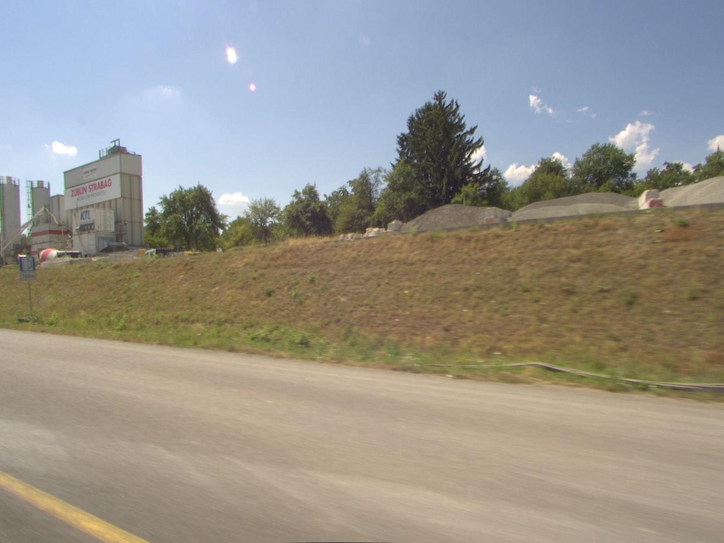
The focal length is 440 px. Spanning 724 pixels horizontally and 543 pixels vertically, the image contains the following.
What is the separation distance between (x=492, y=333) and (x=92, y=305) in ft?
58.2

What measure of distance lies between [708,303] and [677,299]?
54 centimetres

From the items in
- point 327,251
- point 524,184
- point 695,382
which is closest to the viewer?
point 695,382

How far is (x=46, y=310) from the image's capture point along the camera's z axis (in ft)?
67.6

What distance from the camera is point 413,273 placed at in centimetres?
1437

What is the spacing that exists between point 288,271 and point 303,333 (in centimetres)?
584

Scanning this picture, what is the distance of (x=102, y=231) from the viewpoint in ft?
177

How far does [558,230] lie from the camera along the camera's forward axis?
46.4ft

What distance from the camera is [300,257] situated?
58.5 ft

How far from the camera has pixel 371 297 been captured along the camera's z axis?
13641mm

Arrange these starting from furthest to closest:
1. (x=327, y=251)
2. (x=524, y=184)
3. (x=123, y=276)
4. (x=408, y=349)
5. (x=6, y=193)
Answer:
(x=6, y=193)
(x=524, y=184)
(x=123, y=276)
(x=327, y=251)
(x=408, y=349)

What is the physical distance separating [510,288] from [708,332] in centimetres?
423

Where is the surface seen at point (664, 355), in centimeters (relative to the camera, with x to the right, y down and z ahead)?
(578, 155, 882)

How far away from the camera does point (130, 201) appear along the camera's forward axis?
191ft

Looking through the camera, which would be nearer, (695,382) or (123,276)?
(695,382)

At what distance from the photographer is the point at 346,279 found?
15.1 metres

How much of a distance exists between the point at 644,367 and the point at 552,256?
193 inches

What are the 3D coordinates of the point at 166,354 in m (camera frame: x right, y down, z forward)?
(-4.36, 1.76, 9.62)

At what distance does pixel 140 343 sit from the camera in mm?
11751

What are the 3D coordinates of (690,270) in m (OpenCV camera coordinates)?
(7.73, -0.01, 10.94)

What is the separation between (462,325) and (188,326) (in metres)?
9.27

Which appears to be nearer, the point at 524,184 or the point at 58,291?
the point at 58,291
